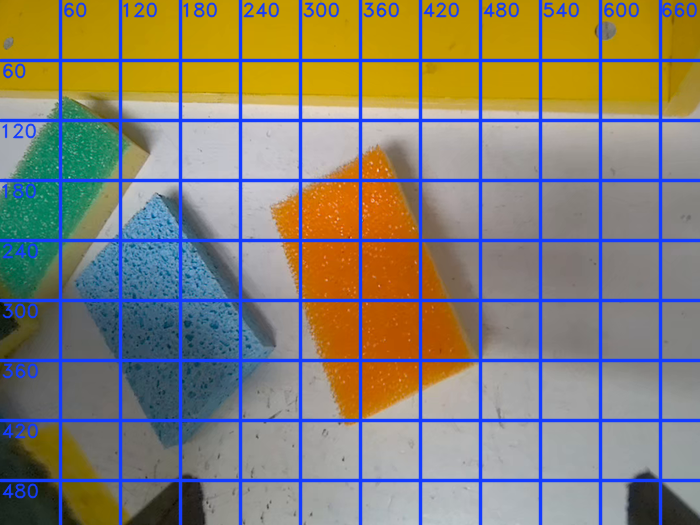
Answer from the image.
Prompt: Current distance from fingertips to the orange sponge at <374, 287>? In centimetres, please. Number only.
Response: 13.1

